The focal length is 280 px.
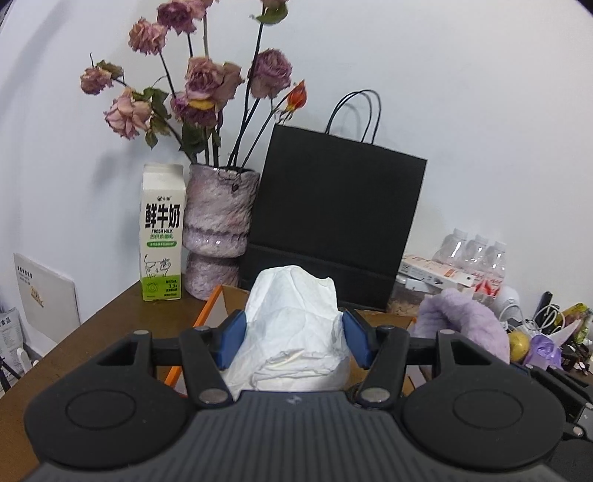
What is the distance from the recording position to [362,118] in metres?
0.49

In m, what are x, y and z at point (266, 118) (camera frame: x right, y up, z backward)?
(-0.057, 0.253, -0.502)

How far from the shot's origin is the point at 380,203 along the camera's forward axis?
1.384 feet

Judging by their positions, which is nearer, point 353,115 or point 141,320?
point 141,320

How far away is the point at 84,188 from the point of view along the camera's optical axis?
1.879 ft

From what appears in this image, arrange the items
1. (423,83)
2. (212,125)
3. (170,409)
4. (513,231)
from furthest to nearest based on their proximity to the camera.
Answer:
(513,231) > (423,83) > (212,125) > (170,409)

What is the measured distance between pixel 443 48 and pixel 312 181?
1.471 ft

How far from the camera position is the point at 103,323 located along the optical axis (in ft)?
1.13

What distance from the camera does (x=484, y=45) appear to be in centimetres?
40.5

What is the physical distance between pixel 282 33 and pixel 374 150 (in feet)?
1.10

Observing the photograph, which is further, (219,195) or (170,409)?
(219,195)

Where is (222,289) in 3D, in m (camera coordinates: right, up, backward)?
(-0.113, -0.066, -0.417)

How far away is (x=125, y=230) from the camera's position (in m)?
0.59

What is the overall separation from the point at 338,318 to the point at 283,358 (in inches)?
1.47

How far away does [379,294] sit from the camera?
46.0 cm

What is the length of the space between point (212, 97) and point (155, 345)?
1.080ft

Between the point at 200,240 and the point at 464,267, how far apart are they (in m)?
0.54

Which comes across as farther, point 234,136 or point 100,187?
point 100,187

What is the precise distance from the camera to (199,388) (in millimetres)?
62

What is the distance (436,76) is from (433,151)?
0.17 meters

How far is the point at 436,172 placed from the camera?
511 mm

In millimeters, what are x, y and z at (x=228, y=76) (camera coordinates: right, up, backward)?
(-89, 225, -307)

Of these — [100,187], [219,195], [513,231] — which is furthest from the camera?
[100,187]
